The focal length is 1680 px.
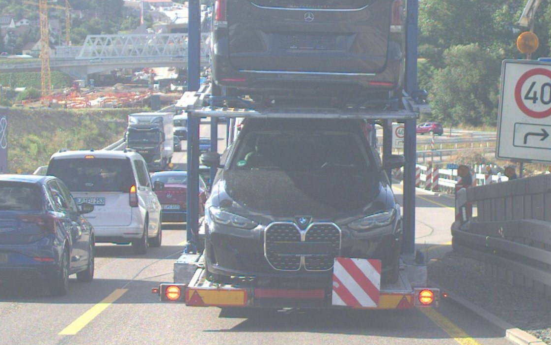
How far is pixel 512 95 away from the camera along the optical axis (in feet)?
88.7

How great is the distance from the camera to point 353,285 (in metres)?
14.8

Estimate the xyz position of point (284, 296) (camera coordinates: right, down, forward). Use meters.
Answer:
(0.08, 1.08, 14.90)

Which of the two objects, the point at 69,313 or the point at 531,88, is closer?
the point at 69,313

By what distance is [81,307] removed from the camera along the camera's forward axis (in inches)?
712

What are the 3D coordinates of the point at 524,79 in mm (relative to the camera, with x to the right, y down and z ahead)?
(4009, -1488, 27124)

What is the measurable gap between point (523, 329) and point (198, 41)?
5.40 meters

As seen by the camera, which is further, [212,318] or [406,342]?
[212,318]

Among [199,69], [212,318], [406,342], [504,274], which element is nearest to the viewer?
[406,342]

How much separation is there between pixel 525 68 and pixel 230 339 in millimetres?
13460

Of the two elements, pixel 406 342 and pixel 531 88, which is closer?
pixel 406 342

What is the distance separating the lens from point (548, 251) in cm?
1823

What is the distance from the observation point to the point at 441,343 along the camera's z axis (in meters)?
14.4

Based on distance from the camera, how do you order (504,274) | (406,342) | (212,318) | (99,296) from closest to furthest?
(406,342) < (212,318) < (99,296) < (504,274)

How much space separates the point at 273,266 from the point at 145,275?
8.80m

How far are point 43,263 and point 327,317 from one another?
390 centimetres

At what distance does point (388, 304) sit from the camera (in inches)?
580

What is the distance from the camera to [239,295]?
49.2 ft

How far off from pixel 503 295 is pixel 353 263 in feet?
14.4

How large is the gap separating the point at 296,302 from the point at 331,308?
31 centimetres

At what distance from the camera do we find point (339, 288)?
16526 millimetres

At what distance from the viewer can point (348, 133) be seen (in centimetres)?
1677

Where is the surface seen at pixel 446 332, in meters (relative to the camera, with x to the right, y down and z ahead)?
(1.56, 1.45, 15.34)
